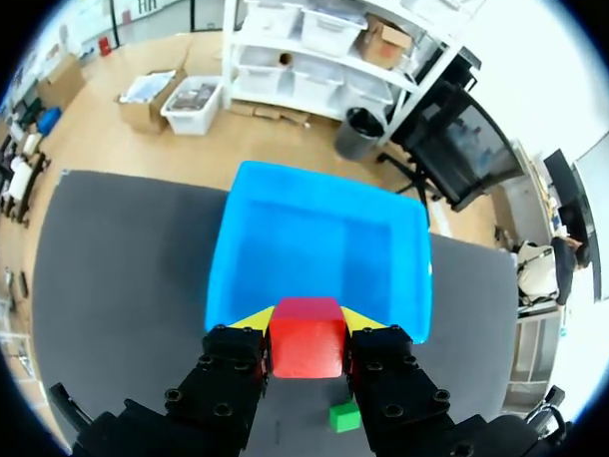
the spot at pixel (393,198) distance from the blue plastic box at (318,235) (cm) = 10.4
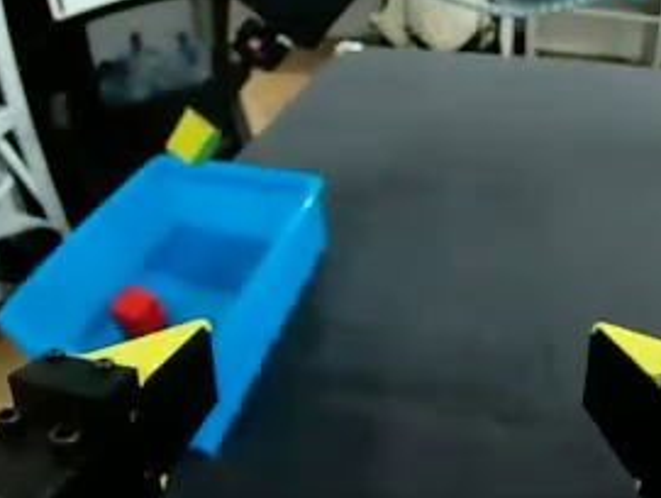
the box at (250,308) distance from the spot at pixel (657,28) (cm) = 298.1
